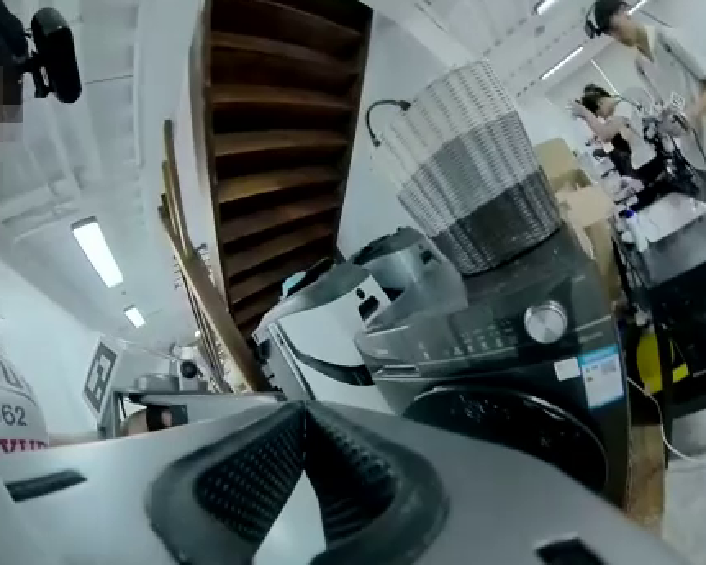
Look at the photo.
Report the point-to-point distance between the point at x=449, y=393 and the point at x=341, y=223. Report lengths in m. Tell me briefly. 1.99 metres
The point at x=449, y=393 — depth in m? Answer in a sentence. That's 0.49 metres.
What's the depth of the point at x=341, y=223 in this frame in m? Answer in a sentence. The camera is 2.29 metres from the point at x=341, y=223.
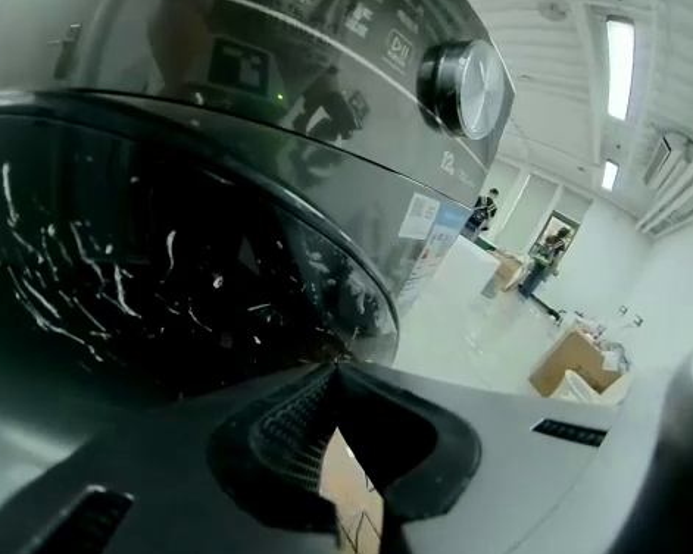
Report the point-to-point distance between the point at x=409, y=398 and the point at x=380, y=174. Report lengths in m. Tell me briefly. 0.11 metres
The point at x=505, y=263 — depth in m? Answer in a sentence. That's 3.48 metres.
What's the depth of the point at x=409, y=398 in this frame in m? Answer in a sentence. The camera is 0.07 metres from the point at x=409, y=398.
